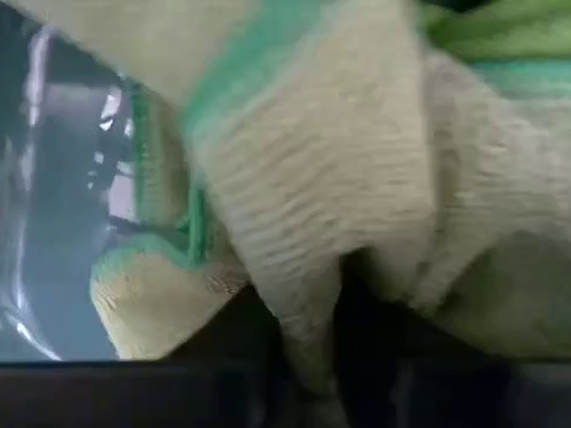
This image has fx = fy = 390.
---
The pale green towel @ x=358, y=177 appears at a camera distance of 75 mm.
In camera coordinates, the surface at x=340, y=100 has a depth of 72 mm.
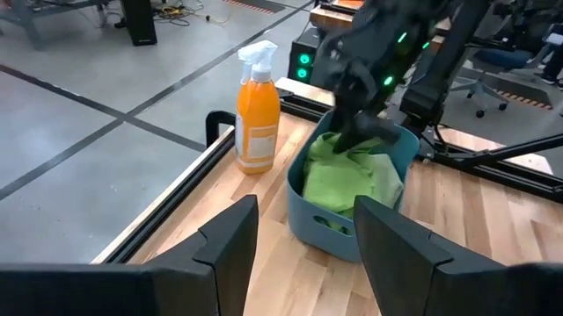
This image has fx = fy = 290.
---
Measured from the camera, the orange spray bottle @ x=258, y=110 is 489 mm away.
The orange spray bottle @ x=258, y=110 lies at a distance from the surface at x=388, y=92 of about 212 mm.
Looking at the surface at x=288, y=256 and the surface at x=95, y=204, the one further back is the surface at x=95, y=204.
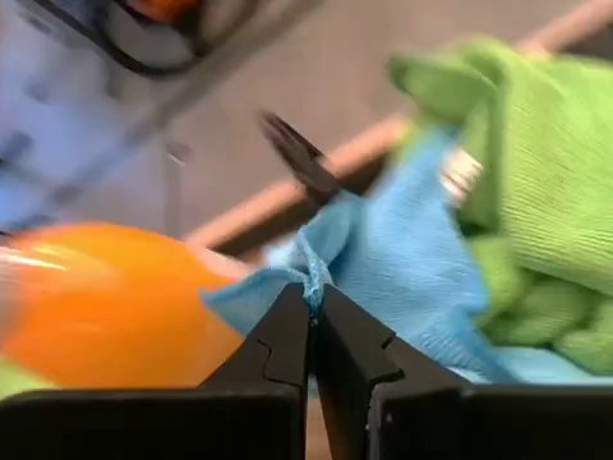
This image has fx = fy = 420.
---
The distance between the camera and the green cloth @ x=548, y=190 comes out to 190 mm.
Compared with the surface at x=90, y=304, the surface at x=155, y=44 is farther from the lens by 1928 mm.
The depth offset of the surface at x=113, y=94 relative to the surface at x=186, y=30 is 316 mm.
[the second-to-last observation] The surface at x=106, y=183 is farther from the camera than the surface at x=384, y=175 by 1136 mm.
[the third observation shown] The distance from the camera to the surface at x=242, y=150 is 1632 mm.
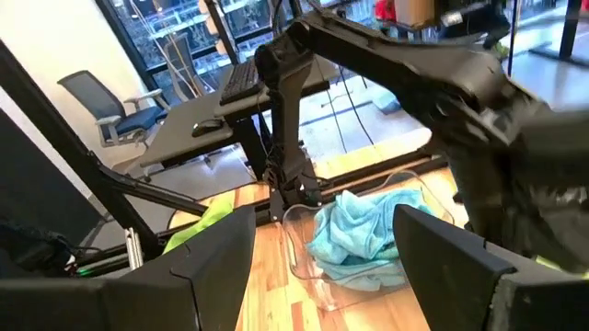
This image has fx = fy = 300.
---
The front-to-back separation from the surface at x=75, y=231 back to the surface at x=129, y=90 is 923 mm.
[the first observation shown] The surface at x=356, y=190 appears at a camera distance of 75 mm.
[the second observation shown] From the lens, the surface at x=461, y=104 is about 2726 mm away.
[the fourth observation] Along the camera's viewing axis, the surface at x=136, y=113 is 3146 mm out.
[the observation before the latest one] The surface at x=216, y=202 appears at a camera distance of 1624 mm.
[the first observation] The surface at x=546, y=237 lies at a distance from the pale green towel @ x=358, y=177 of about 41 mm.
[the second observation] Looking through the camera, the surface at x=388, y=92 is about 388 mm away.
